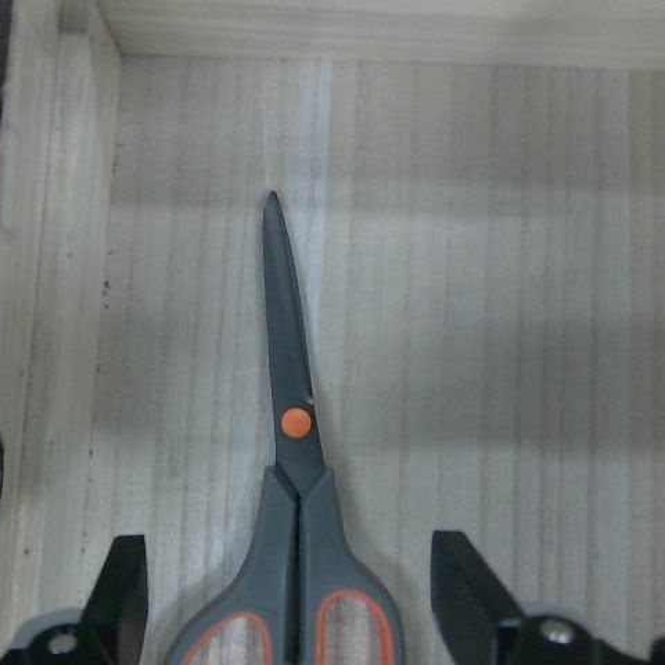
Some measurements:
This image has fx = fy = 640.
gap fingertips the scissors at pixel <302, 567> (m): 0.05
